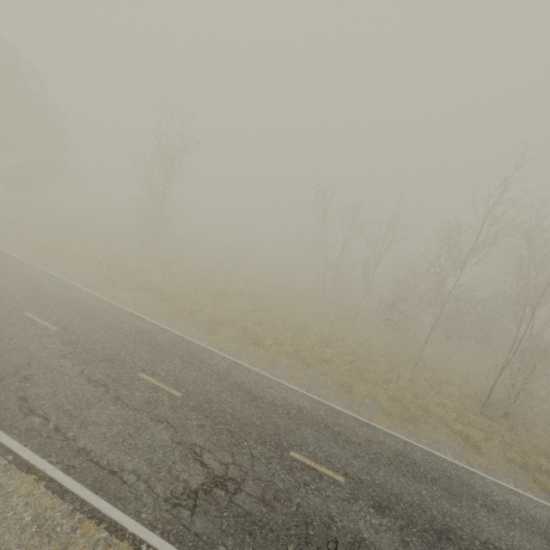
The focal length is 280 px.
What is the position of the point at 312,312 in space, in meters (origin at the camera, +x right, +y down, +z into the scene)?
(3.16, 3.16, 23.27)

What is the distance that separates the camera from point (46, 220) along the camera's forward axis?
2469cm

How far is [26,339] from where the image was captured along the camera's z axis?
9797 mm

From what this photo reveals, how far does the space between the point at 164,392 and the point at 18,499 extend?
4.08 metres

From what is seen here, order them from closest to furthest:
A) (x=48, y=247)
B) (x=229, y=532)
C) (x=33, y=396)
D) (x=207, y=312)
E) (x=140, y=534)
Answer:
(x=140, y=534), (x=229, y=532), (x=33, y=396), (x=207, y=312), (x=48, y=247)

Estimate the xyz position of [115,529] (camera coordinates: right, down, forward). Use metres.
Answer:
(-3.29, 5.27, 5.68)

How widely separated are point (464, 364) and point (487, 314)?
20.3ft

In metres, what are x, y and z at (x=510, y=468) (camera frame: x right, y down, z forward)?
(10.08, 8.28, 11.75)

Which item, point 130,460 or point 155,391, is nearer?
point 130,460

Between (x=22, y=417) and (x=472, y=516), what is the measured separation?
1332 cm

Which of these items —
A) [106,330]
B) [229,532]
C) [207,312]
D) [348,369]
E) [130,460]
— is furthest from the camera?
[207,312]

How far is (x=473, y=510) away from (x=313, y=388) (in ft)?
21.3

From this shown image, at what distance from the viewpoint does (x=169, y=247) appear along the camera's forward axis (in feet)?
98.8

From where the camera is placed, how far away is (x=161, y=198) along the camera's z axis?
26.7m

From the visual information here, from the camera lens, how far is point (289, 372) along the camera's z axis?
13.6 metres

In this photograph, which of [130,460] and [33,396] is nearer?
[130,460]

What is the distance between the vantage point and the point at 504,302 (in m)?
25.8

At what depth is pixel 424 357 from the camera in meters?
21.8

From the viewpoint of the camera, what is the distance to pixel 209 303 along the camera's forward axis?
17875mm

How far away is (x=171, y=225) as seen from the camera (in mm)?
28875

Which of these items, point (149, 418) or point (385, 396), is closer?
point (149, 418)

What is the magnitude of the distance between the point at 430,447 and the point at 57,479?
12.8m
